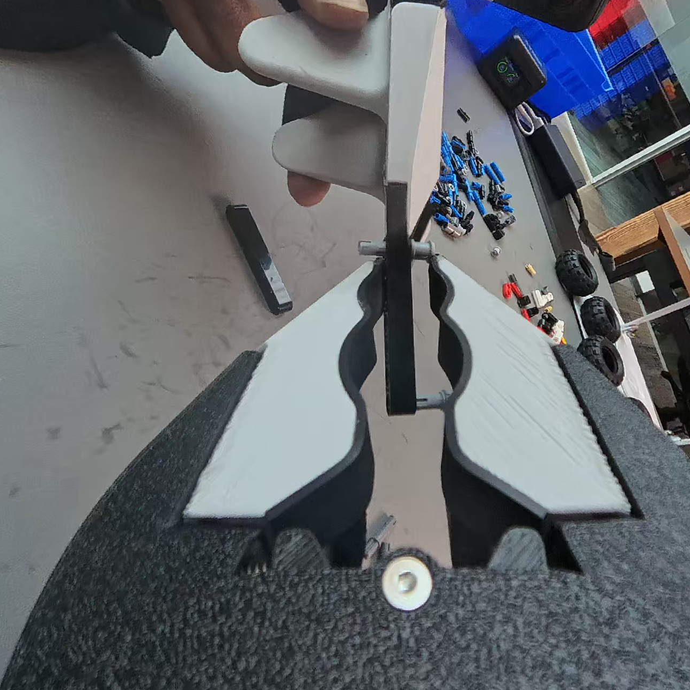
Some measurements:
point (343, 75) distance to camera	0.118 m
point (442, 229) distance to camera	0.327 m
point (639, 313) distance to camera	3.197 m
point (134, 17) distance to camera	0.191 m
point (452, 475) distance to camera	0.075 m
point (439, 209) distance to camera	0.323 m
